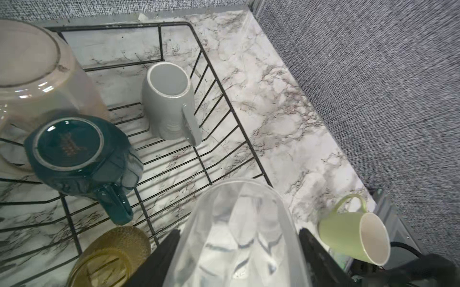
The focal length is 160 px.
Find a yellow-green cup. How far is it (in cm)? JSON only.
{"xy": [348, 233], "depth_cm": 30.5}
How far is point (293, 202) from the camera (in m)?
0.374
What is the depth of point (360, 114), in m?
0.480
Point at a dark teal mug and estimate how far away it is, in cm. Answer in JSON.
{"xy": [81, 154], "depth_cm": 14.1}
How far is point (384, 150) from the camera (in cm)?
47.1
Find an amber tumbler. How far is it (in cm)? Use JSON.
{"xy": [110, 256], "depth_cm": 15.4}
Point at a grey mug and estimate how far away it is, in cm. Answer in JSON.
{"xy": [169, 102], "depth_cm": 20.6}
